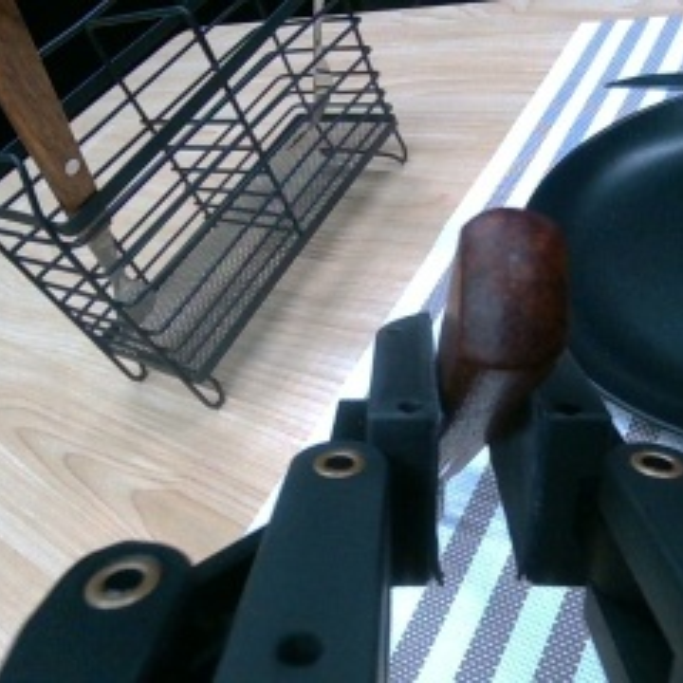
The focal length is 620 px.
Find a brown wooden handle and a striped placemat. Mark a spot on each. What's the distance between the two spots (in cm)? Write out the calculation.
Brown wooden handle: pixel (44, 112), depth ≈ 19.2 cm
Striped placemat: pixel (482, 627), depth ≈ 20.7 cm
Offset across the image ≈ 21.7 cm
Depth offset = 20.7 - 19.2 = 1.5 cm
Distance = √(offset across the image² + depth offset²) = √(21.7² + 1.5²) = 21.8 cm
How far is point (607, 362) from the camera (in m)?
0.243
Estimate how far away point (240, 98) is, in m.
0.555
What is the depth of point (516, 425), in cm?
8.7
